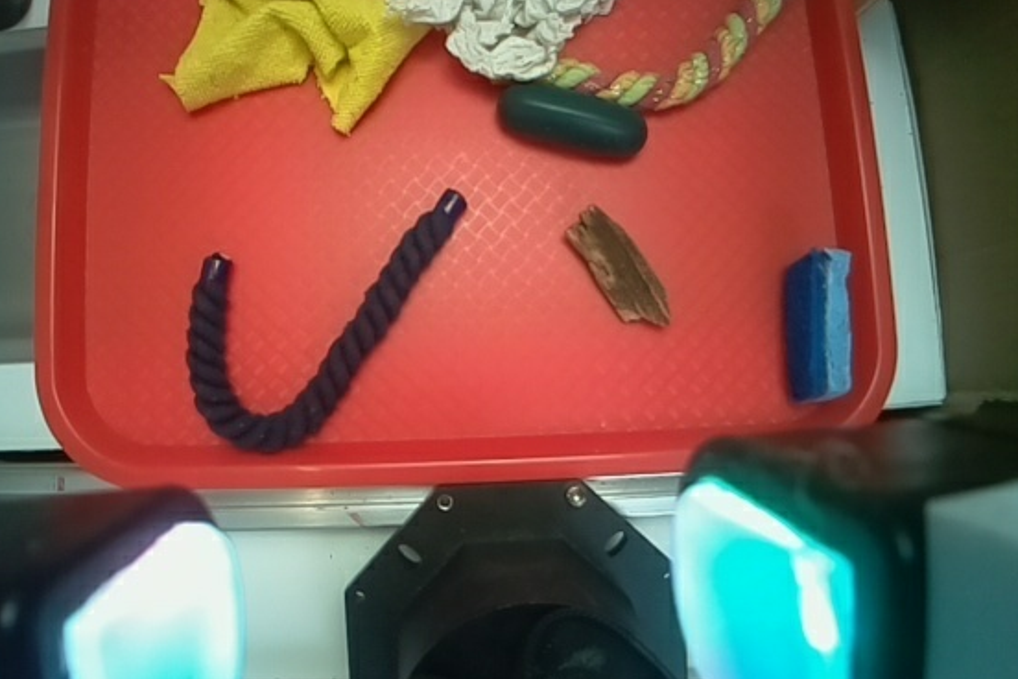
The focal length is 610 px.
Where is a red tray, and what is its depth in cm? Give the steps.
Pixel: (124, 432)
Edge pixels: (38, 191), (875, 167)
Span in pixels = √((875 - 38)² + (191 - 167)²) = 837 px
Real span ≈ 40.4 cm
Distance = focal length · real span / span in pixels = 610 · 40.4 / 837 = 29.4 cm
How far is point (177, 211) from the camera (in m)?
0.29
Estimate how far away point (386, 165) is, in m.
0.30
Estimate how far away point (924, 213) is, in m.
0.30
